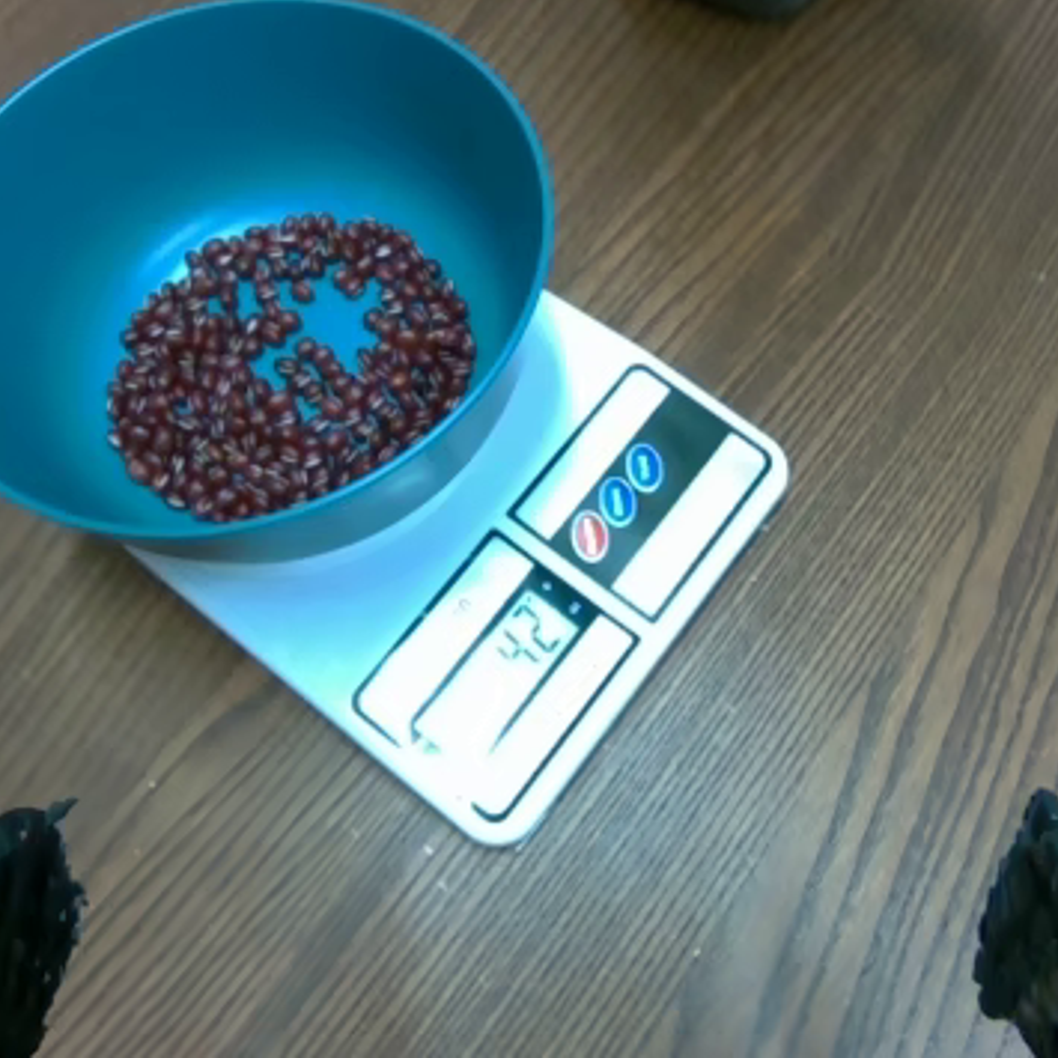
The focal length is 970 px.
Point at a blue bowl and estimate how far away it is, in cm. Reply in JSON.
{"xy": [260, 108], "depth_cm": 29.9}
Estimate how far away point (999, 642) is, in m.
0.294
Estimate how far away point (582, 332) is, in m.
0.321
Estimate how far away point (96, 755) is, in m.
0.297
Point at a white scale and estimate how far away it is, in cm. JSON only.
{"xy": [472, 636], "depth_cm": 28.4}
